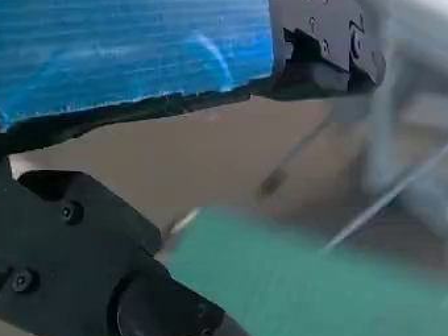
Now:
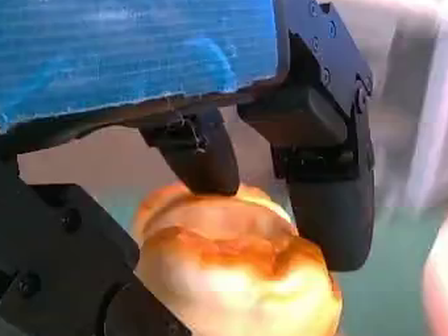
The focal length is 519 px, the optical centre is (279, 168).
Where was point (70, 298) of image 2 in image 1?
on the gripper
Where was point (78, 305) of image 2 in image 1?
on the gripper
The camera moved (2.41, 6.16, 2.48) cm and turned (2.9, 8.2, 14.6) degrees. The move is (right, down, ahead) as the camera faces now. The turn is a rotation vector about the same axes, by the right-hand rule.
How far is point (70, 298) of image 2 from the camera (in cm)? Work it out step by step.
Match in image 1: it moves with the camera, so can't triangulate
Depth by eye ≈ 8.0 cm
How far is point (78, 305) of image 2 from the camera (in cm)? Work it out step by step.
Match in image 1: it moves with the camera, so can't triangulate
Depth by eye ≈ 8.1 cm
